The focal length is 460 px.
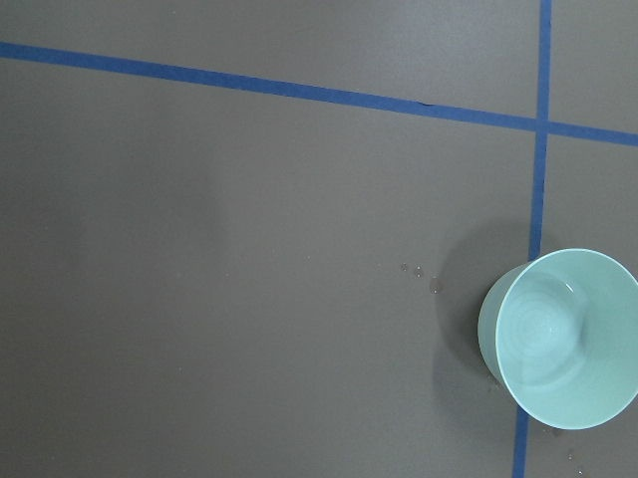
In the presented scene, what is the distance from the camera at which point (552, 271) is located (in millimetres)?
344

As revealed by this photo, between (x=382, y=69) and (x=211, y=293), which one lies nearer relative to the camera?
(x=211, y=293)

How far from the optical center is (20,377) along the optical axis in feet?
0.970

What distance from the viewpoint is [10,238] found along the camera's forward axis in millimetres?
298

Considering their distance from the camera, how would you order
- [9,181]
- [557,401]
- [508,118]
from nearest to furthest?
[9,181] < [557,401] < [508,118]

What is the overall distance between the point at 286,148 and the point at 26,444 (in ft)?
0.847

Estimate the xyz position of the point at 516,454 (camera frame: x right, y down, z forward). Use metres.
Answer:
(0.149, 0.161, 0.347)

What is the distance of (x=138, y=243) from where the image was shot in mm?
310

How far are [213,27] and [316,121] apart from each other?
0.097 m

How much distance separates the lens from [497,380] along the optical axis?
0.349m

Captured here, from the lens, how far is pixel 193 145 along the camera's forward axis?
319 millimetres

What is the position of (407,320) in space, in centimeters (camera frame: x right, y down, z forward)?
(6.4, 5.8, 33.8)

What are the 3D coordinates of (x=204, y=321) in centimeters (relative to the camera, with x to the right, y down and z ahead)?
(-7.8, 5.5, 31.5)

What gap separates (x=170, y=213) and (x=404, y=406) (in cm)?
21.4

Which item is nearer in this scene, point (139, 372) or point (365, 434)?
point (139, 372)

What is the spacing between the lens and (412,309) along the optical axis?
1.111ft

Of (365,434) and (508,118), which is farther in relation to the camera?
(508,118)

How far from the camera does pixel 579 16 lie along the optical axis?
37.0 centimetres

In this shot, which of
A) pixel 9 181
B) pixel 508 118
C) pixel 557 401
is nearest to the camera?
pixel 9 181

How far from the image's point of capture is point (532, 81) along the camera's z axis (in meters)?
0.361

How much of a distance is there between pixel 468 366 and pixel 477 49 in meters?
0.241

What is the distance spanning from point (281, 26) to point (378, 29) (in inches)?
2.82

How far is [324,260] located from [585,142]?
23.0 centimetres
